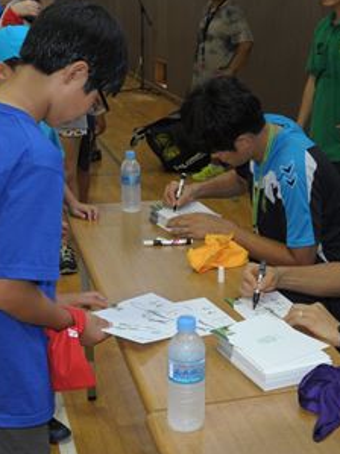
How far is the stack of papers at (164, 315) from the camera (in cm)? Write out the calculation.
Endpoints: (106, 331), (227, 314)
True size ≈ 29.9 cm
Apparent size = √((227 − 106)² + (331 − 314)²) = 122 px
Focal length ≈ 680 px
Depth = focal length × true size / apparent size = 680 × 29.9 / 122 = 166.7 cm
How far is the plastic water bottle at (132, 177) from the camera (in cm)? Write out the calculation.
Endpoints: (130, 149), (130, 212)
True size ≈ 23.4 cm
Apparent size = 212 − 149 = 63 px
Depth = focal length × true size / apparent size = 680 × 23.4 / 63 = 252.6 cm
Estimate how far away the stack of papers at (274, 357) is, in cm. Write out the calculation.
Endpoints: (216, 334), (331, 362)
True size ≈ 25.4 cm
Apparent size = √((331 − 216)² + (362 − 334)²) = 118 px
Depth = focal length × true size / apparent size = 680 × 25.4 / 118 = 146.4 cm
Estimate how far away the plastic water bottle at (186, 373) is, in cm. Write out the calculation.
Endpoints: (186, 314), (186, 432)
True size ≈ 21.7 cm
Apparent size = 432 − 314 = 118 px
Depth = focal length × true size / apparent size = 680 × 21.7 / 118 = 125.1 cm
